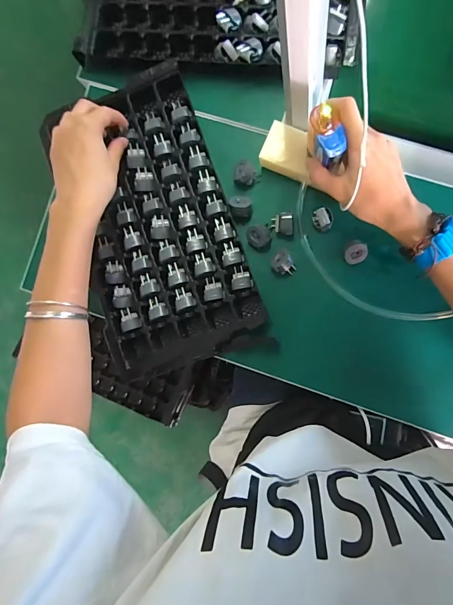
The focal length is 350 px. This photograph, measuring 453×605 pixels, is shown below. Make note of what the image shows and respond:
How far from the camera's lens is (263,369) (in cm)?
44.6

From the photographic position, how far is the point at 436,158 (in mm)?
438

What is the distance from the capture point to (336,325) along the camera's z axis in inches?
17.11

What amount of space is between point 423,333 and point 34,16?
1989 millimetres

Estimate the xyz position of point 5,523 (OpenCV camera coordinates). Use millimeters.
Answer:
(-149, 154, 264)

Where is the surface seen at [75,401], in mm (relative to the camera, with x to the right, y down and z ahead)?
(-144, 99, 370)

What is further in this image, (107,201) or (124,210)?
(124,210)

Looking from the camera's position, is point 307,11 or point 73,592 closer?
point 73,592

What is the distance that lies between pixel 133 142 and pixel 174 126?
0.056 metres

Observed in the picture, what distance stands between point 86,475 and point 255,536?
0.155m

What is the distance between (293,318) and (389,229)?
16.2 centimetres

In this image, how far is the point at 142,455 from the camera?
1305 mm

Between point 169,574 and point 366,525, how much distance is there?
0.136m

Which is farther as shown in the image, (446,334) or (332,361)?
(332,361)

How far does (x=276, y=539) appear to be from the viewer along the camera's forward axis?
23.3cm

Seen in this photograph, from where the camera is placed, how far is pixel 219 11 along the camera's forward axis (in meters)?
0.450

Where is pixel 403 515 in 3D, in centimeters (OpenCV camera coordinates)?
(12.6, 15.1, 22.7)

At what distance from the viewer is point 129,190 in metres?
0.476

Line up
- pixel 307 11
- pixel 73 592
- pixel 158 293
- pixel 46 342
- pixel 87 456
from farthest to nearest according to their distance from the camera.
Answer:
pixel 158 293
pixel 46 342
pixel 87 456
pixel 307 11
pixel 73 592

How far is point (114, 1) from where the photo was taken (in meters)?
0.498

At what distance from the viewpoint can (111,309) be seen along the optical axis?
474 mm

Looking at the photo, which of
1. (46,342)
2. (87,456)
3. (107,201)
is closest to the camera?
(87,456)

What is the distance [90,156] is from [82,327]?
182 mm
